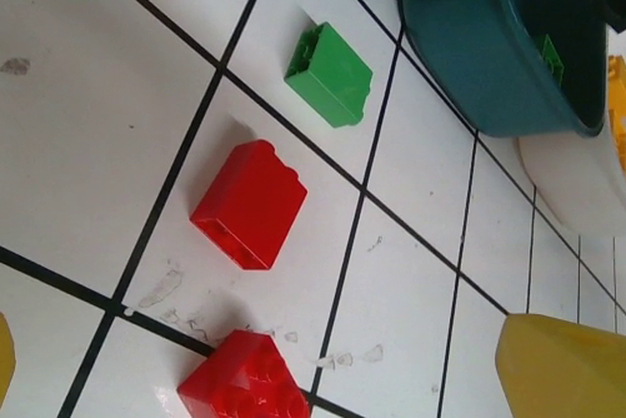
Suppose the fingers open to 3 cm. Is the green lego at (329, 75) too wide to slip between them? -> yes
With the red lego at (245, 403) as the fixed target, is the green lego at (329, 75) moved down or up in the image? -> down
